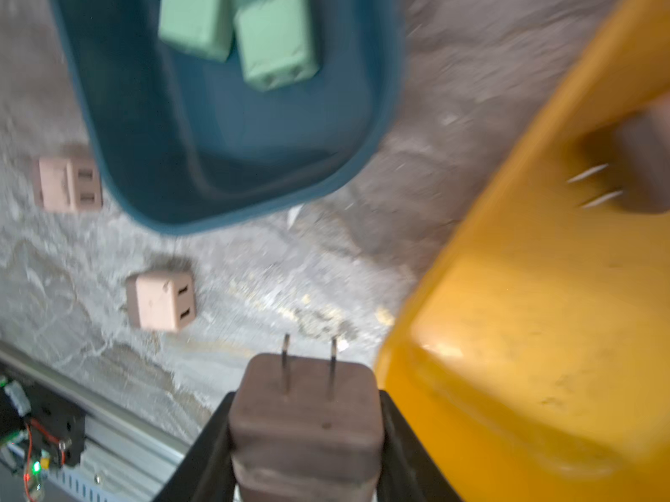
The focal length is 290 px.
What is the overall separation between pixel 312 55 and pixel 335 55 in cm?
1.7

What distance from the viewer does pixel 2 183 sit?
10.31 inches

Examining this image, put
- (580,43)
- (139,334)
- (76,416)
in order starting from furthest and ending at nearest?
(76,416) → (139,334) → (580,43)

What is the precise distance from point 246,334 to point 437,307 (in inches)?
5.60

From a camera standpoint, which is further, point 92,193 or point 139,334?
point 139,334

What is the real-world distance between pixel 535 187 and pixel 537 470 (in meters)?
0.15

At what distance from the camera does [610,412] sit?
17.1cm

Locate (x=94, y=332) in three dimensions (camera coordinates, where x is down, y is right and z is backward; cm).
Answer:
(7.5, -23.7, -26.2)

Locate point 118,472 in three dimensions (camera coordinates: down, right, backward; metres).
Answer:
(0.220, -0.232, -0.287)

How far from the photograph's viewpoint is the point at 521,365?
17.7 cm

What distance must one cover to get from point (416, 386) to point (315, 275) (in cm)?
9.2

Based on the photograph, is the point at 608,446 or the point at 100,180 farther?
the point at 100,180

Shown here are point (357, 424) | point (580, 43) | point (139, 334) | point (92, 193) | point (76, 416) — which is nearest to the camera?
point (357, 424)

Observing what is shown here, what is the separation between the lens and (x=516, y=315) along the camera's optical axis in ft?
0.57

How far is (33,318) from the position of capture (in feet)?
0.93

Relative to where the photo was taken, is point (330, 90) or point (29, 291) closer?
point (330, 90)

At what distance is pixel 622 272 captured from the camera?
0.16m

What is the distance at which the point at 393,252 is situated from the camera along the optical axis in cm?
18.5

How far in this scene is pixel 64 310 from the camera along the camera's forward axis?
26.8 centimetres

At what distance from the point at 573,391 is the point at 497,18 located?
194 mm

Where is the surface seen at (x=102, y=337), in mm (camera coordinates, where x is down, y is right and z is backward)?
(79, -228, -261)

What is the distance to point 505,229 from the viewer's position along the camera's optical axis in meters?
0.17

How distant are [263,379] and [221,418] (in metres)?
0.01
